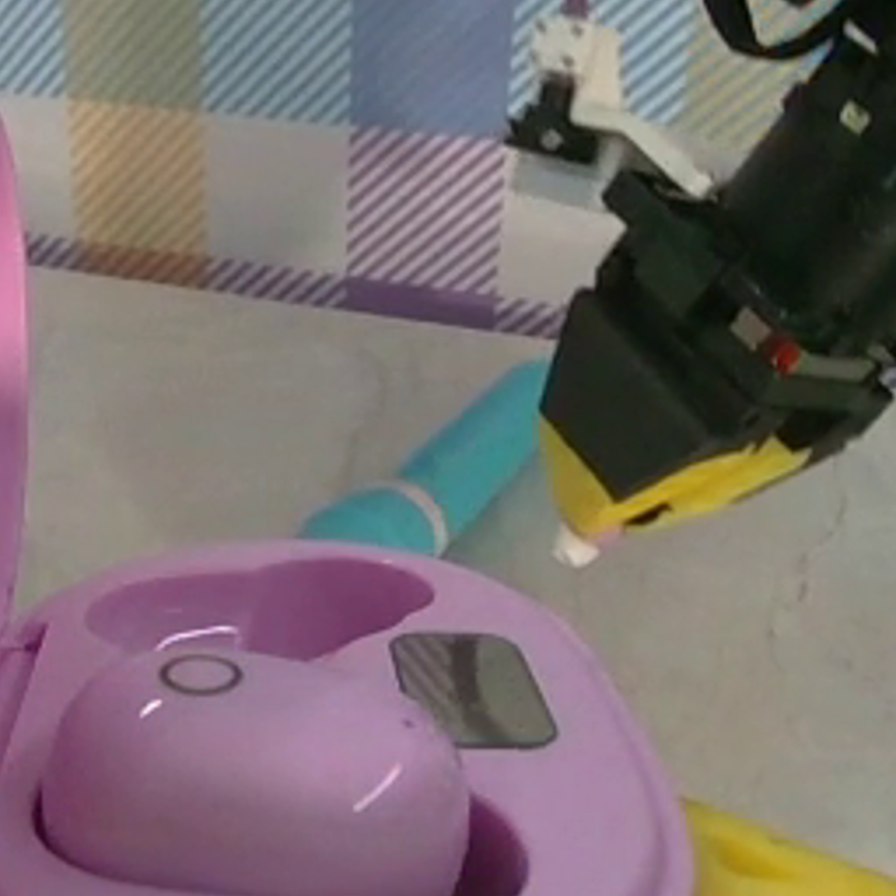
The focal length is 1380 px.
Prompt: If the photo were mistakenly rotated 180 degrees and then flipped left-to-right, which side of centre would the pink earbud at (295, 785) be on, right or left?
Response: left

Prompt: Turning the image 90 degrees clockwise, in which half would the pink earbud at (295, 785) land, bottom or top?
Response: top

